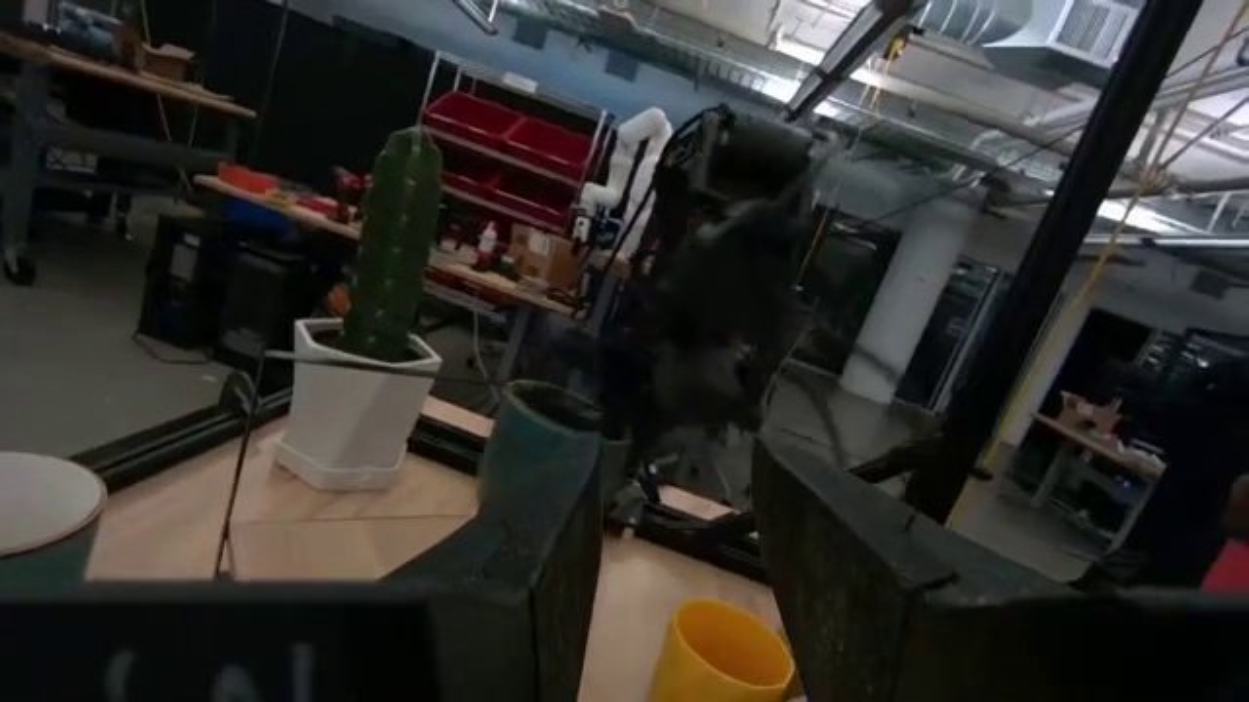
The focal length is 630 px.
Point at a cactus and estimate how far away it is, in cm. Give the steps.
Pixel: (404, 194)
Edge pixels: (361, 238), (430, 251)
Size in the image = √((430 − 361)² + (251 − 238)²) = 70 px
Real size ≈ 6.4 cm
Depth = focal length × real size / size in the image = 630 × 6.4 / 70 = 57.6 cm
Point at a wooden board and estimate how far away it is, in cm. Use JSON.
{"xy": [170, 90], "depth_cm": 310.4}
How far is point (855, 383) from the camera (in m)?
4.825
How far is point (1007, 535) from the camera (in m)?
3.610
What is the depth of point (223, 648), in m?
0.035
